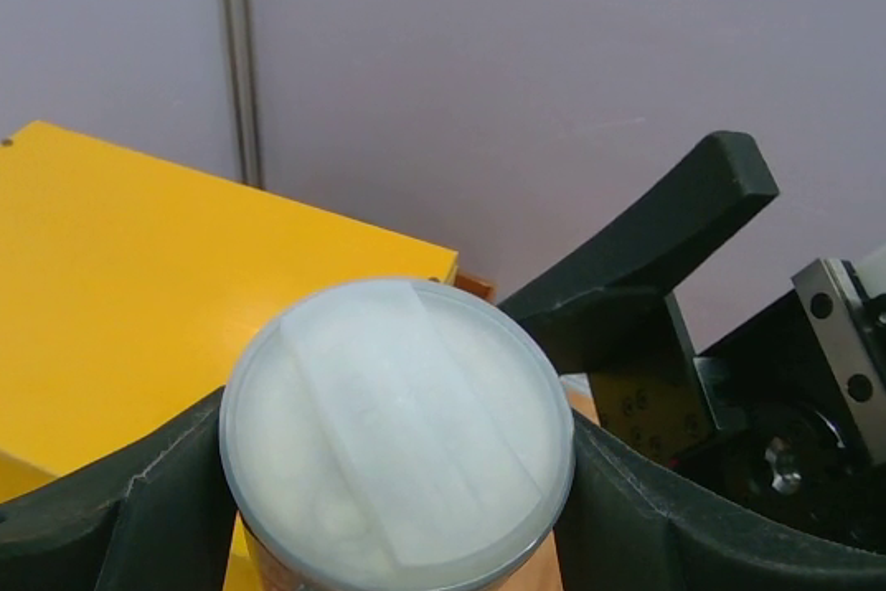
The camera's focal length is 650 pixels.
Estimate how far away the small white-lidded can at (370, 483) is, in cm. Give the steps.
Actual size ~ 6.2 cm
Edges: (247, 525), (571, 417)
Size in the image = sqrt((571 - 247)**2 + (525 - 417)**2) = 342 px
Depth = focal length * actual size / size in the image = 650 * 6.2 / 342 = 11.8 cm
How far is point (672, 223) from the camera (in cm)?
16.2
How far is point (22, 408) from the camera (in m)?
0.33
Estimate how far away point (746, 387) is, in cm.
17.6
